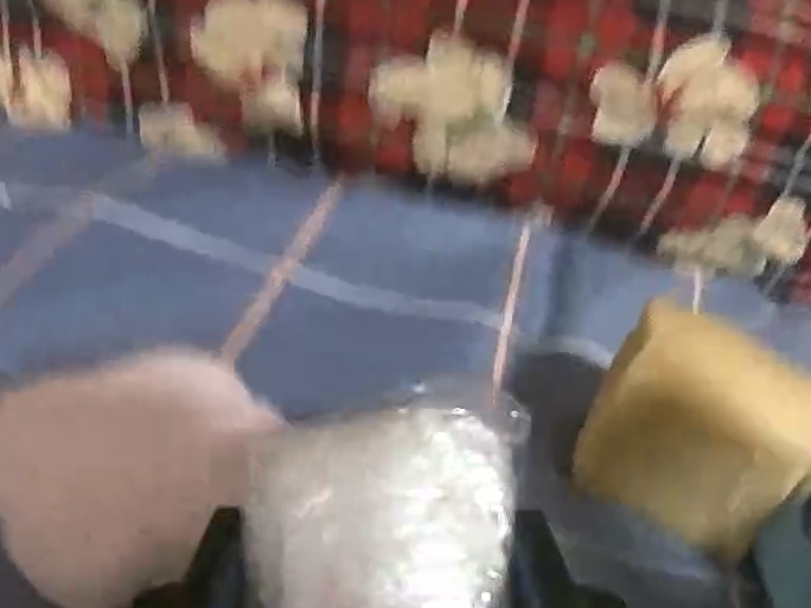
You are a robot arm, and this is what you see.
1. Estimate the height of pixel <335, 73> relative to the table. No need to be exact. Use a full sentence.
Relative to the table, the height of pixel <335, 73> is 0.06 m.
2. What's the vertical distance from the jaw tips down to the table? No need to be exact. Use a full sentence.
The fingertips are 0.05 m off the table.
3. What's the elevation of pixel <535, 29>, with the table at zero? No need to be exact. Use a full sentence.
Pixel <535, 29> is 0.10 m above the table.
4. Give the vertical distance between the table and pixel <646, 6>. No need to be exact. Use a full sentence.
Pixel <646, 6> is 0.12 m above the table.
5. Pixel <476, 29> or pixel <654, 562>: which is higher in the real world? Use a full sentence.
The one that's higher is pixel <476, 29>.
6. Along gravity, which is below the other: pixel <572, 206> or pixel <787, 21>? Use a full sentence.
The one that's lower is pixel <572, 206>.
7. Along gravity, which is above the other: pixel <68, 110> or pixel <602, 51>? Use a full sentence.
The one that's higher is pixel <602, 51>.
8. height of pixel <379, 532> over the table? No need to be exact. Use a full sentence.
Relative to the table, the height of pixel <379, 532> is 0.07 m.
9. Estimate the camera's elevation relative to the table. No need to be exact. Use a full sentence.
The camera is 0.16 m above the table.
